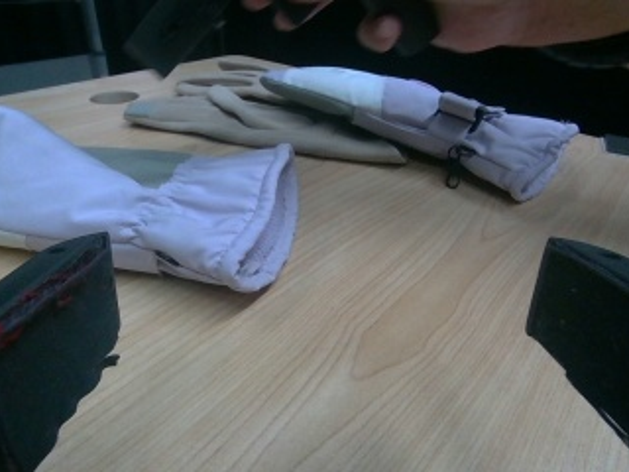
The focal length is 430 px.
**Question:** Tell me how far into the scene point [508, 327] sits, measured from the camera. [cm] Digits only.
**Answer:** 19.0

**Question:** Let me know whether point [114, 427] is farther from the camera than 26 cm. Yes or no?
**Answer:** No

**Question:** Work out how far point [16, 443] is from the camera's viewpoint. [cm] Digits only.
**Answer:** 5.8

**Question:** Is the distance from the camera to point [335, 282] smaller than the distance from the camera to point [468, 203]? Yes or no?
**Answer:** Yes

